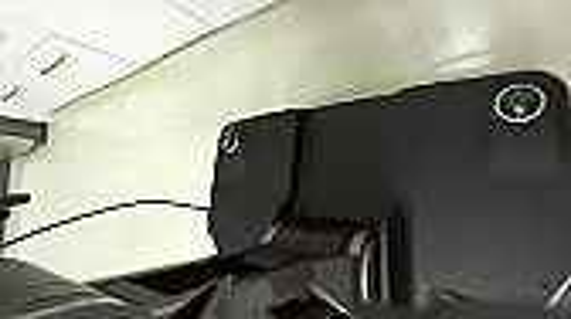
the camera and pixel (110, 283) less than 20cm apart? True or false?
false
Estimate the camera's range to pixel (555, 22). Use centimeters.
62.6cm
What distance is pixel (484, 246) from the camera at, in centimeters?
41.1cm
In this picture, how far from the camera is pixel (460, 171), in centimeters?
43.7cm
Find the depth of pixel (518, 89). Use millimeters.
410mm
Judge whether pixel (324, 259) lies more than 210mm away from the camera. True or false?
true
